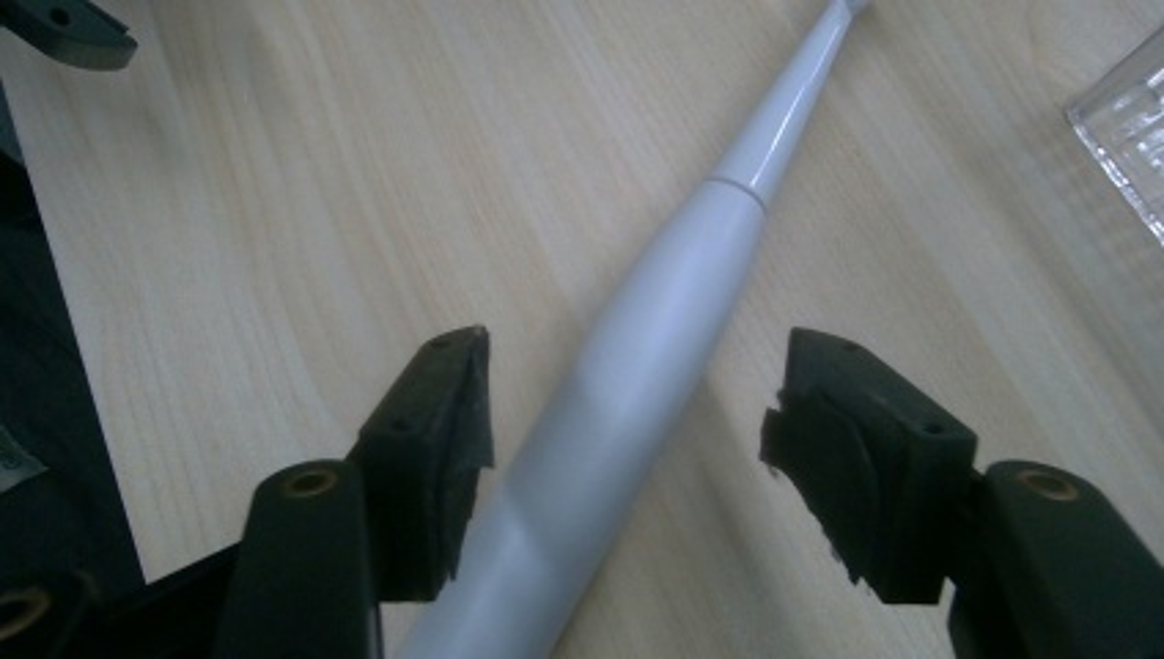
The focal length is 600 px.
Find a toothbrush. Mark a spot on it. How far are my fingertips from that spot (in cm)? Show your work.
Where the fingertips would meet: at (628, 364), depth: about 11.2 cm
Toothbrush: at (544, 531), depth: about 11.1 cm
Ahead = object depth - fingertip depth = 11.1 - 11.2 = -0.1 cm
Right of the fingertips: about -1.6 cm
Down from the fingertips: about 3.1 cm
Distance = sqrt(ahead^2 + right^2 + down^2) = sqrt((-0.1)^2 + (-1.6)^2 + 3.1^2) = 3.5 cm
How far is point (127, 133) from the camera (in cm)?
15.6
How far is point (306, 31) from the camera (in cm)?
16.0
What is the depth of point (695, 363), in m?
0.120
